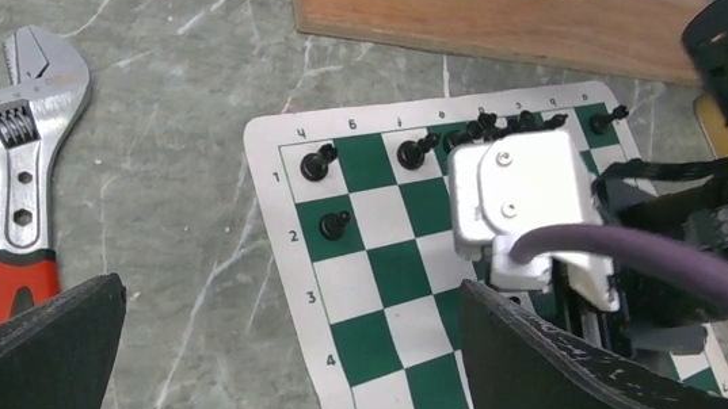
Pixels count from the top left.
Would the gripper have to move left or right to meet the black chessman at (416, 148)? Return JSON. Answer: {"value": "right"}
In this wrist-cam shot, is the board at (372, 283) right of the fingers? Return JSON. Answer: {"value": true}
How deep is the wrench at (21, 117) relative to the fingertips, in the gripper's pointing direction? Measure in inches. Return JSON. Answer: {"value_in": 5.7}
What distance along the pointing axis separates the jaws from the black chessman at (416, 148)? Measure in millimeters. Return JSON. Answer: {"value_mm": 199}
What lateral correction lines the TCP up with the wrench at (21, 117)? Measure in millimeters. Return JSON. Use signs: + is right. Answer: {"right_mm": -143}
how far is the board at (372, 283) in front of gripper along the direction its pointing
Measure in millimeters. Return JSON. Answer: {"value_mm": 115}
